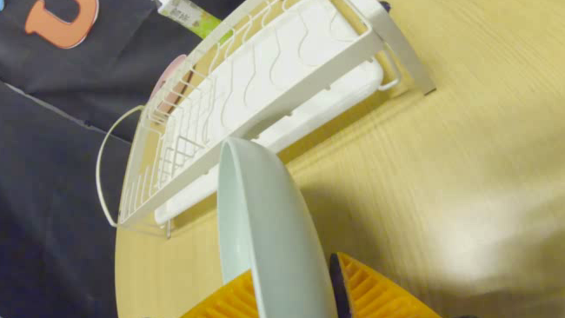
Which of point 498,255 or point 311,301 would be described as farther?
point 498,255

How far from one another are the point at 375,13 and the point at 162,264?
44.8 centimetres

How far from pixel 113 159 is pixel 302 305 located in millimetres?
1132

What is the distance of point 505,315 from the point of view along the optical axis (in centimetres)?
8.8

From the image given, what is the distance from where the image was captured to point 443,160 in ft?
0.515

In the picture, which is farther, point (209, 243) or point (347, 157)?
point (209, 243)

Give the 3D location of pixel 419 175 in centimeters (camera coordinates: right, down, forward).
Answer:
(8.7, 1.3, 16.5)

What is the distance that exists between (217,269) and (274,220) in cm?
23.1

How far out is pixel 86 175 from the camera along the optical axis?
860 millimetres

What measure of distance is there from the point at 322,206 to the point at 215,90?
11.67 inches

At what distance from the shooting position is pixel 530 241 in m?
0.099

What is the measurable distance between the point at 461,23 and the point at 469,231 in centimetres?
20.3

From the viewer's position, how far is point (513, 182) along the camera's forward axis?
0.120 metres

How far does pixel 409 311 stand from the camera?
0.081 m

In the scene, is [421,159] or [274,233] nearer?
[274,233]

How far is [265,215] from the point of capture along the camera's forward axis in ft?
0.328

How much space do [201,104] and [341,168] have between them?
29.8cm

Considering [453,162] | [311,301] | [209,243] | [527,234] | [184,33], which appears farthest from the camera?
[184,33]

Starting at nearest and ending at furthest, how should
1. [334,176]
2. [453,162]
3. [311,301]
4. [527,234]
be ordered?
[311,301] < [527,234] < [453,162] < [334,176]

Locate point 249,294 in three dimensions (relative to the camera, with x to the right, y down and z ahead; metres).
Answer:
(-0.016, 0.065, 0.105)

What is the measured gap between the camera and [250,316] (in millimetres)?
88

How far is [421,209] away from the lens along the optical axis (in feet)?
0.507

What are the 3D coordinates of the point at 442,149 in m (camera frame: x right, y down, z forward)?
(0.103, -0.007, 0.161)
